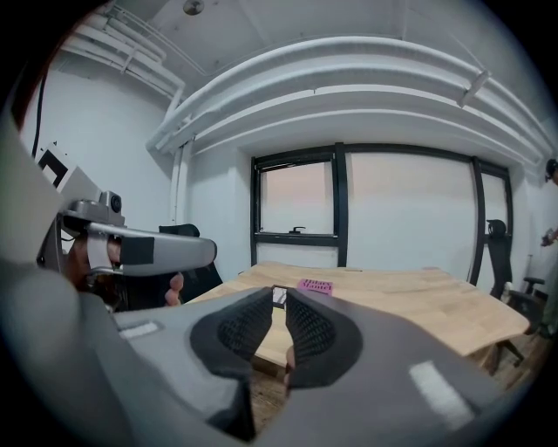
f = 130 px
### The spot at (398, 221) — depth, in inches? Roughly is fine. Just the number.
38

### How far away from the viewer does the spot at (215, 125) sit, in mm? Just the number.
1110

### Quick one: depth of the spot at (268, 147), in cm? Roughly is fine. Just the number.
118

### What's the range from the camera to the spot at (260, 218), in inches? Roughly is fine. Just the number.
57

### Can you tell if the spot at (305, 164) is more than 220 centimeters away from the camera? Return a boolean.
False

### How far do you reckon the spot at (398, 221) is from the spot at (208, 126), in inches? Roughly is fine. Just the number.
76

